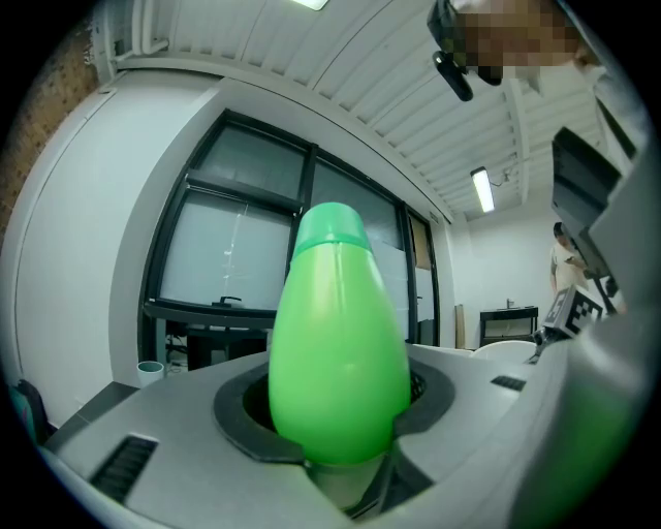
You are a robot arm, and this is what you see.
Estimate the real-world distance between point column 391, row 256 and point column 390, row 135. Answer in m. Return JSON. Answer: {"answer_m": 1.48}
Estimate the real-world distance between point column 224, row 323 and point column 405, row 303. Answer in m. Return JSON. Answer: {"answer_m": 1.96}
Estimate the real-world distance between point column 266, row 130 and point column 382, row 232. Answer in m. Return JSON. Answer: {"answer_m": 1.71}
